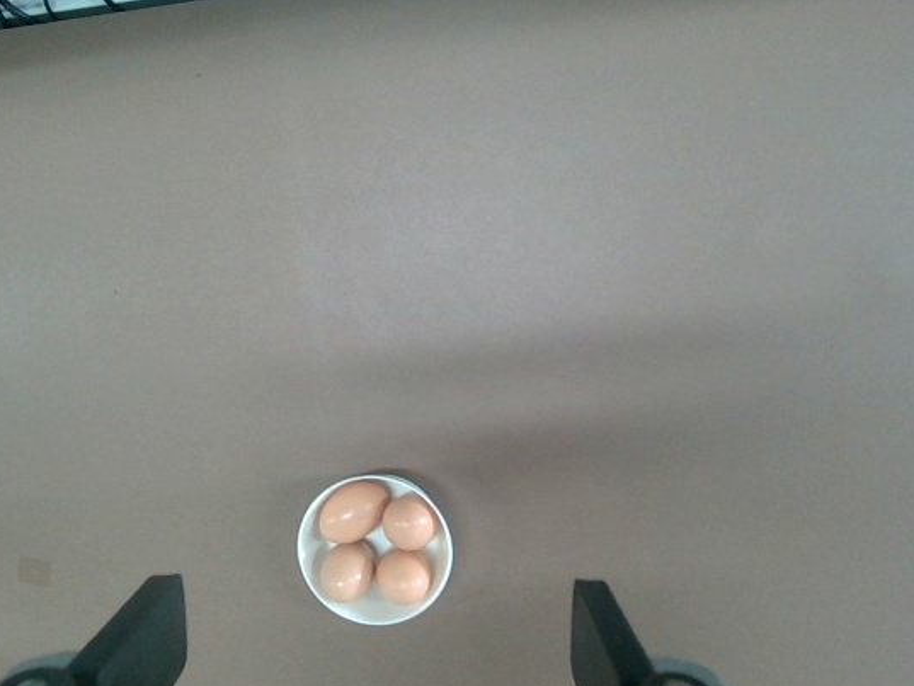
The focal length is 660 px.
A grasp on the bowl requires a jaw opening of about 0.120 m.
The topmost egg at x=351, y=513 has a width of 0.044 m.
